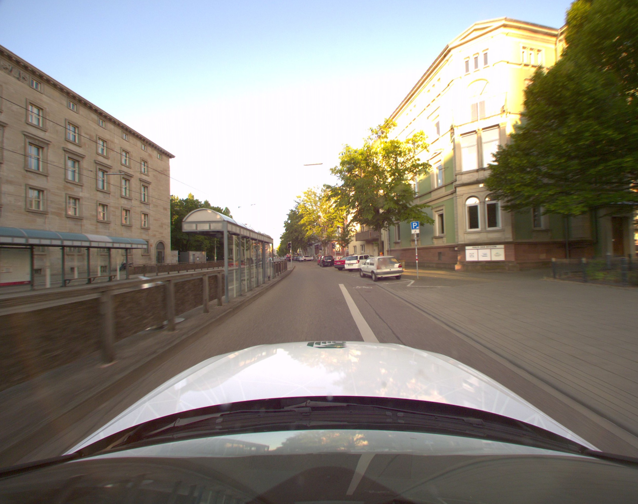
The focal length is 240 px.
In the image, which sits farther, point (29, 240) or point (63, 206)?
point (63, 206)

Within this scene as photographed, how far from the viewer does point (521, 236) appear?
15656 mm

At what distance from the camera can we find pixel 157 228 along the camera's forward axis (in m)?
39.6

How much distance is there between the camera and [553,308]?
5714 mm

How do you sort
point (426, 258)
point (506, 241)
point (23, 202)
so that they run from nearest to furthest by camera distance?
point (506, 241), point (426, 258), point (23, 202)

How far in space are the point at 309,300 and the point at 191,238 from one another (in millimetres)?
51837

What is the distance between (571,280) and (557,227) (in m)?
9.42

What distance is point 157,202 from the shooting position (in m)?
39.9

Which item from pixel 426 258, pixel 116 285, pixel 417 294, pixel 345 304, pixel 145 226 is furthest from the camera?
pixel 145 226

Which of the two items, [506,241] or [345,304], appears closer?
[345,304]

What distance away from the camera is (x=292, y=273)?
22.8m

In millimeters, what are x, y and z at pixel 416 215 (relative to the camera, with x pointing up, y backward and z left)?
(2628, -18210, -7092)

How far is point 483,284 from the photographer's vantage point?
9.99 metres

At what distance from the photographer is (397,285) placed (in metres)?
11.8

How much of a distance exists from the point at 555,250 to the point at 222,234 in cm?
2068

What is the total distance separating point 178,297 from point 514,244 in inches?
730

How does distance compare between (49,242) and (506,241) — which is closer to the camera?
(49,242)

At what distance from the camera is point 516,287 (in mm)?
8926

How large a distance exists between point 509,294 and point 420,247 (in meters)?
14.4

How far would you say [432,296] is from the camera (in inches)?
323

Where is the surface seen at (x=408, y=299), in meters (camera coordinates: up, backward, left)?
(-1.59, -7.89, -2.82)

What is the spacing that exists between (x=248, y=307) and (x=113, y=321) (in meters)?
4.17

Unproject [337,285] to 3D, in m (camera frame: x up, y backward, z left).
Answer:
(-1.79, -12.31, -0.72)
